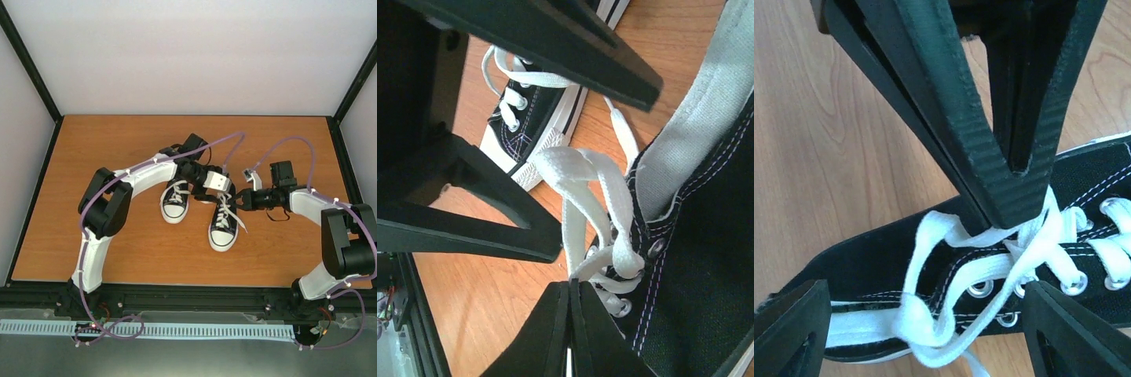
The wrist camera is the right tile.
Q: Is the surface at <773, 107> nearer to the camera than the surface at <1095, 133>, or the other way round?
A: the surface at <1095, 133>
Q: What's the depth of the surface at <865, 91> in this frame? A rough figure will do.
A: ~23 centimetres
Q: How far is the surface at <871, 253> from where the picture was taken? A rough figure will do.
A: ~15 centimetres
